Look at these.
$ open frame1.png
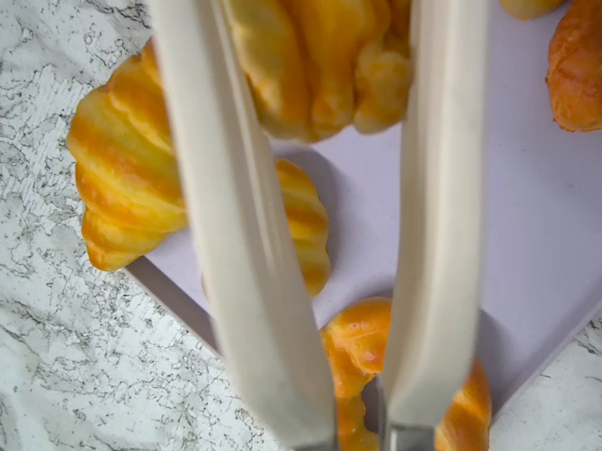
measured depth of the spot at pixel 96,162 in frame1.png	0.224m
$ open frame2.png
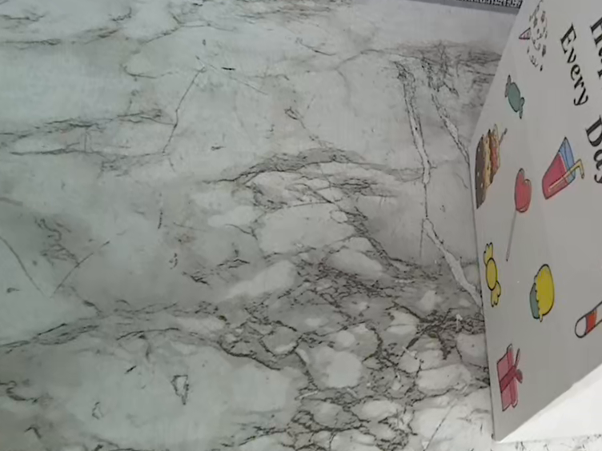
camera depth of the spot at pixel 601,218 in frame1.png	0.184m
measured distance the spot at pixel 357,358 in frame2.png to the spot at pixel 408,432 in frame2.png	0.051m
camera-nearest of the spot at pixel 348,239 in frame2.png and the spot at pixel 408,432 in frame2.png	the spot at pixel 408,432 in frame2.png
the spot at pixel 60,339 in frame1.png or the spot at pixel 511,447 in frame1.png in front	the spot at pixel 511,447 in frame1.png
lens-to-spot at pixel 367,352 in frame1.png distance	0.209m
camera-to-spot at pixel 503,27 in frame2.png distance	0.490m
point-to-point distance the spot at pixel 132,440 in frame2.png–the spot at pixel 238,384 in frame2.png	0.053m
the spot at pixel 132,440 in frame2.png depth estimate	0.332m
